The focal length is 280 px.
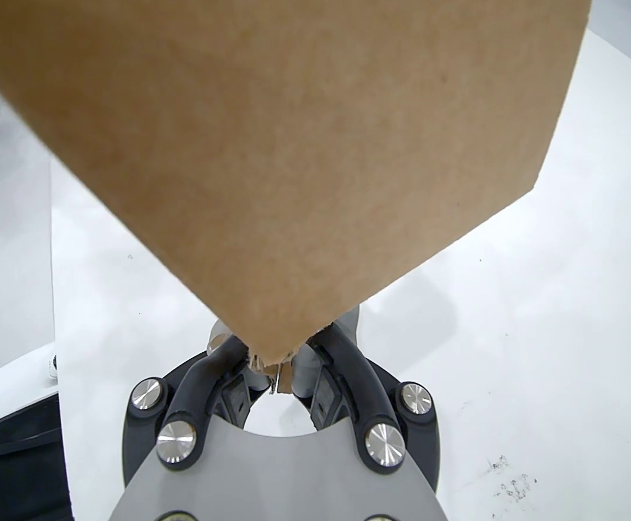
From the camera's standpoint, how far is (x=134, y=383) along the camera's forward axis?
0.677ft

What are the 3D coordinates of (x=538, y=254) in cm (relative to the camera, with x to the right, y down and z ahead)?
(15.2, -0.3, 20.2)

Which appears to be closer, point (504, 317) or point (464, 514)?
point (464, 514)

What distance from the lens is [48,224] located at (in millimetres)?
1088

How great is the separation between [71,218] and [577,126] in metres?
0.481

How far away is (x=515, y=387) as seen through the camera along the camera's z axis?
176 mm

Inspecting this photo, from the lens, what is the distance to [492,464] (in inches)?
6.45

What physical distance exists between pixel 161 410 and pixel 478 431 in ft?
0.586

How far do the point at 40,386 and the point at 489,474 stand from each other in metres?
0.750

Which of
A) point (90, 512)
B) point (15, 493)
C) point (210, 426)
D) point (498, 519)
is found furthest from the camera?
point (15, 493)

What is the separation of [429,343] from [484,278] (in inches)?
2.36

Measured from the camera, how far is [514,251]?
0.672 ft

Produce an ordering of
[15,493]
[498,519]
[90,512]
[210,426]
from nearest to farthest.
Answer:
[210,426], [498,519], [90,512], [15,493]

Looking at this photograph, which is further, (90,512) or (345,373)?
(90,512)

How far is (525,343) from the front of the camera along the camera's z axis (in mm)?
184

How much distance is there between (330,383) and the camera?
0.253 feet

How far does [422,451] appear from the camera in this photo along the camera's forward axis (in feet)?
0.217

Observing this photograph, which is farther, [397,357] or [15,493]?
[15,493]

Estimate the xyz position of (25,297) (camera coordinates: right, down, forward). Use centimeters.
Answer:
(-111.0, 14.7, 97.1)

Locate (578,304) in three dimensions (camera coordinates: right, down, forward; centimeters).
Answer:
(16.9, 2.9, 18.7)

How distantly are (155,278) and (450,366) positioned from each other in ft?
0.769

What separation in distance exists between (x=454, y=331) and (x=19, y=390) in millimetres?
797

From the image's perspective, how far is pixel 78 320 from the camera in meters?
0.231
